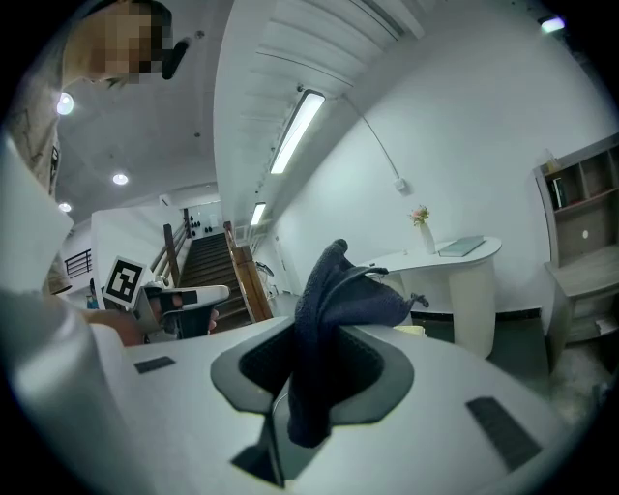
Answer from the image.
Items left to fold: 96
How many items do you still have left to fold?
96 items

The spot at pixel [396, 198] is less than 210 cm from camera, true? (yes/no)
yes

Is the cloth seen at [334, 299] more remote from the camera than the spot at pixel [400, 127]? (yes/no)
no

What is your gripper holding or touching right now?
A dark blue piece of fabric

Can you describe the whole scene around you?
I'm in a bright, white-walled room with long ceiling lights, and a dark fabric item is in front of me between the gripper's jaws. A white table with a flower vase stands to the right near a wooden shelf unit, and a staircase rises in the background. On the left, a person is partly visible, along with a second device bearing a black-and-white square marker.

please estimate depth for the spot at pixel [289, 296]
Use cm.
approximately 407.4 cm

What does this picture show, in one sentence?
A wide-angle view from a gripper with dark fabric between its jaws, in a white room with a staircase, a table with flowers, and a person at the left edge.

